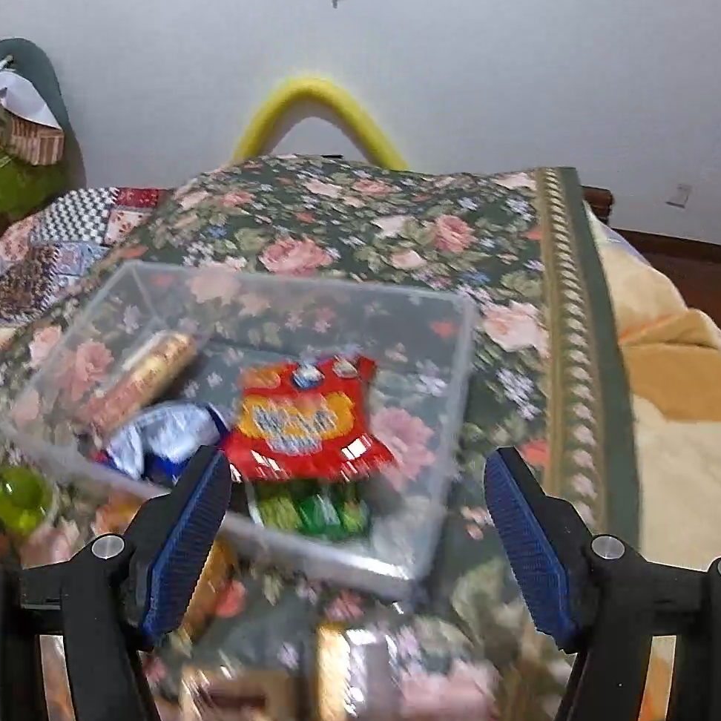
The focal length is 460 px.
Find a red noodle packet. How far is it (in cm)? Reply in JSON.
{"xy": [305, 423], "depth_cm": 24.2}
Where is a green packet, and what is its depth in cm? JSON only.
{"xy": [309, 509], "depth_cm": 22.5}
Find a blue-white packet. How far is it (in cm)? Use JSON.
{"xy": [168, 438], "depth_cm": 22.0}
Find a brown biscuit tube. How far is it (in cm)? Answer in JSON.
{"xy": [153, 371], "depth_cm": 28.8}
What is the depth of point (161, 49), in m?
1.120
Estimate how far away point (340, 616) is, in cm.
20.0
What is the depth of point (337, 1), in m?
1.012
